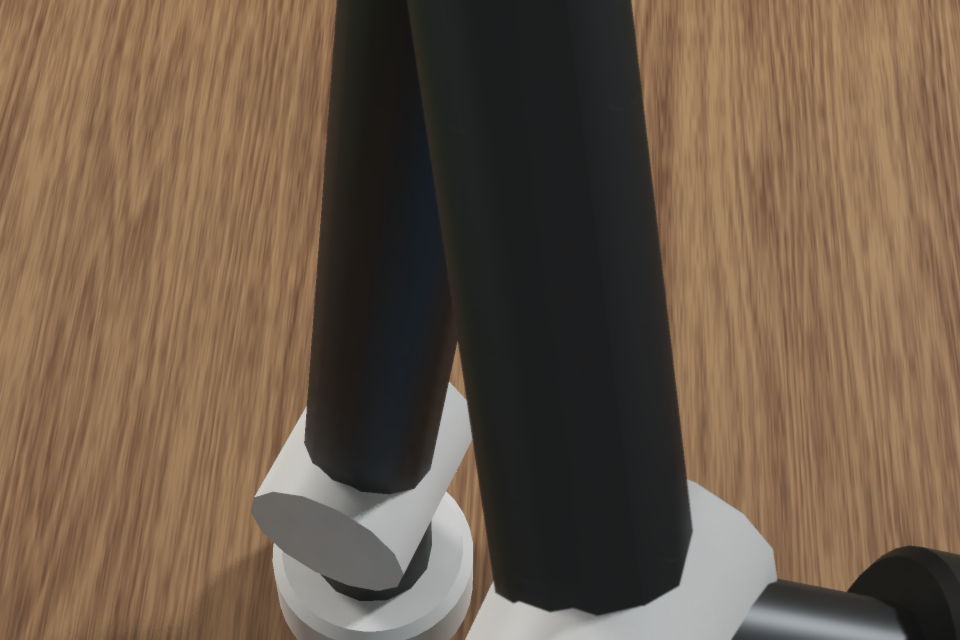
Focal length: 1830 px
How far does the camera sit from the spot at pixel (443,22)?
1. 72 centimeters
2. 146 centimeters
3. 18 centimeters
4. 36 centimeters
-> 4
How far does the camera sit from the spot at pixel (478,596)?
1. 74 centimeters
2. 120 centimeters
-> 1
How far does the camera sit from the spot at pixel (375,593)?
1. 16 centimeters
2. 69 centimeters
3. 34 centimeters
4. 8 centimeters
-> 2
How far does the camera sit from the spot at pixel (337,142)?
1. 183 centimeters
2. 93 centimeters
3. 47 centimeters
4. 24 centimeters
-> 3
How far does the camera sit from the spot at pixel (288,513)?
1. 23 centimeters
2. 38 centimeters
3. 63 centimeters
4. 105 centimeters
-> 3
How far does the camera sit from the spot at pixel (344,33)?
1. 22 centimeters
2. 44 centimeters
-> 2
